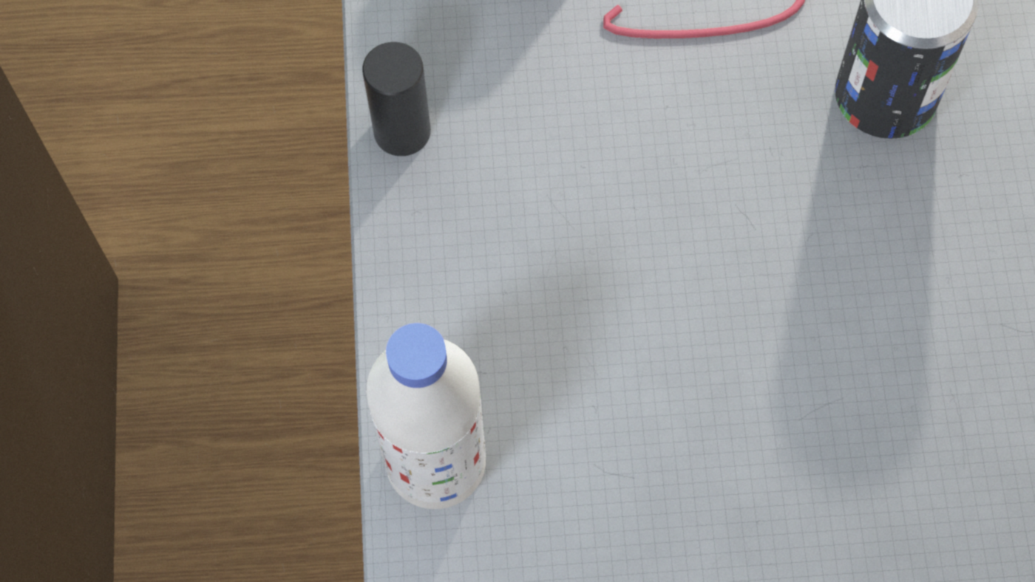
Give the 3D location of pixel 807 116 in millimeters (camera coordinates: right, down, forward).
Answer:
(185, -112, 1154)

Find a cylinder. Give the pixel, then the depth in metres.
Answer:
[397,98], 1.075 metres

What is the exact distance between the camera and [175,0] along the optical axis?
225.7 cm

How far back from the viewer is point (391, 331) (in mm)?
1100

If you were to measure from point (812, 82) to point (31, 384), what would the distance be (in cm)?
85.5

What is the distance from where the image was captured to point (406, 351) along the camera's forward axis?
2.950 ft

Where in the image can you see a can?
[900, 63]

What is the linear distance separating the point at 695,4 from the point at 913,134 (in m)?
0.166

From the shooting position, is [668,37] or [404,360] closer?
[404,360]

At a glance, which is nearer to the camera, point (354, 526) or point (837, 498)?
point (837, 498)

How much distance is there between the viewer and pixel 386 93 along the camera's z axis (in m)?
1.071

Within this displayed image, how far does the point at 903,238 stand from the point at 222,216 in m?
1.180

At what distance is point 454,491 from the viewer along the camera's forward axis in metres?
1.033

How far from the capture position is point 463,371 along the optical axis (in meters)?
0.938

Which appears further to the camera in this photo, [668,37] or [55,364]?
[55,364]

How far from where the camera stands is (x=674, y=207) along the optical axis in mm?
1130

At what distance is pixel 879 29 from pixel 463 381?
327 mm

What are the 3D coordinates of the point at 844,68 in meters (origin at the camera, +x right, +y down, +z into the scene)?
(0.202, -0.138, 1.119)

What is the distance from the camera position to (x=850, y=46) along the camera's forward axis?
109.7 cm
